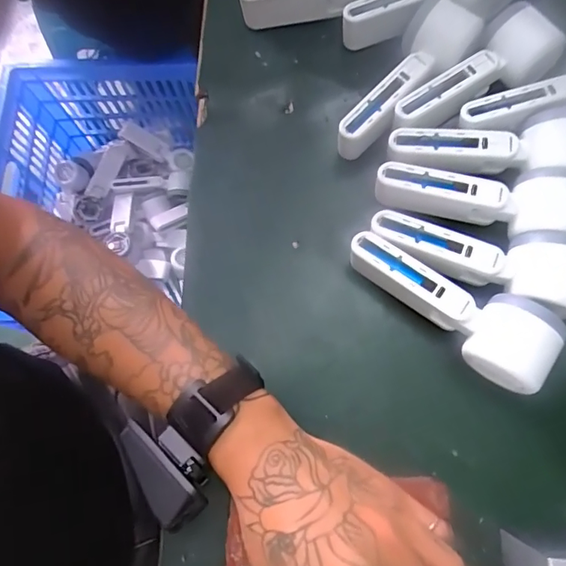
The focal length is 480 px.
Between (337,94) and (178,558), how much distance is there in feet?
1.302

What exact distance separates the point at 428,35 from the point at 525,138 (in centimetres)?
12.3

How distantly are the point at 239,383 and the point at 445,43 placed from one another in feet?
1.085

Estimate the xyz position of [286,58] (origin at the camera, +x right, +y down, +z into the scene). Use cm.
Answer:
(0.3, -21.3, 44.8)

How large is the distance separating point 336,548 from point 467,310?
182 millimetres

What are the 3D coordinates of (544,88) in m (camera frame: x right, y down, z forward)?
(0.215, -0.160, 0.379)

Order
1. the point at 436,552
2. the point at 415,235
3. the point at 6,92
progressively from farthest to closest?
the point at 6,92 → the point at 415,235 → the point at 436,552

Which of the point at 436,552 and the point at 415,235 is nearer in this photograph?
the point at 436,552

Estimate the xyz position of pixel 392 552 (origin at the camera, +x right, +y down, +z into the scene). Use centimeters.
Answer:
(5.9, 14.4, 26.1)

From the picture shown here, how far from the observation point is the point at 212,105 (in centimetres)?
43.8

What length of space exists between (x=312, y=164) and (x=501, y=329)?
8.45 inches

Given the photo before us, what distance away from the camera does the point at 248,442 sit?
297 millimetres

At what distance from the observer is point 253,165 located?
426 mm

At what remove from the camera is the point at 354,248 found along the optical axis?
0.368m

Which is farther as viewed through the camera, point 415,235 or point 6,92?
point 6,92

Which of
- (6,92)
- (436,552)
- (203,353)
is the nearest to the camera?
(436,552)

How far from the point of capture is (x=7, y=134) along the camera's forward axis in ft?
2.728

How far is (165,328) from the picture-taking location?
32.9 cm

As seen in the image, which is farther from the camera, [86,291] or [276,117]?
[276,117]

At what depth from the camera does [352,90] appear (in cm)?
43.1

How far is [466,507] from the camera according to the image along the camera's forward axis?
350mm

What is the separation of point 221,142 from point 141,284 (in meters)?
0.158

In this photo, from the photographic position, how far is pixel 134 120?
3.163 ft
